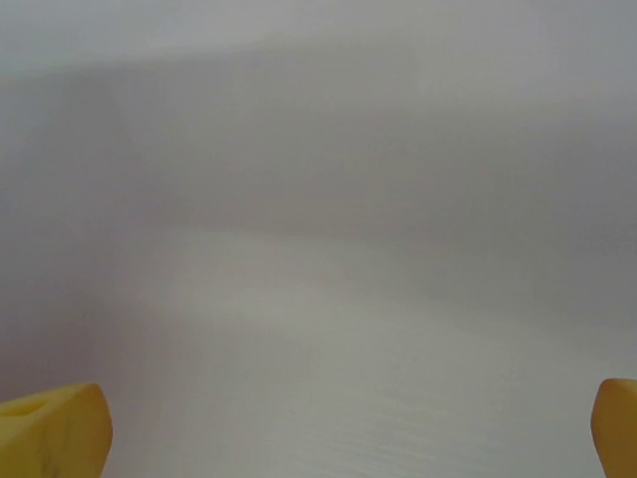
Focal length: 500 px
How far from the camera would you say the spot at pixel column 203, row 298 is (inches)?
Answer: 10.0 inches
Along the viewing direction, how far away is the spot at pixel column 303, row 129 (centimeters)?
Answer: 26.2 centimeters
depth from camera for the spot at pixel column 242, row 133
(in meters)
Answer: 0.277 meters
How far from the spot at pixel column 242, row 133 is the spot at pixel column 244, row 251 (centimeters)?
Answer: 6.9 centimeters
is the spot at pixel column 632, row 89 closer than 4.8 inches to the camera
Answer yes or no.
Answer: no
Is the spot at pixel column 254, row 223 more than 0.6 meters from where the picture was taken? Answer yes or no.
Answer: no
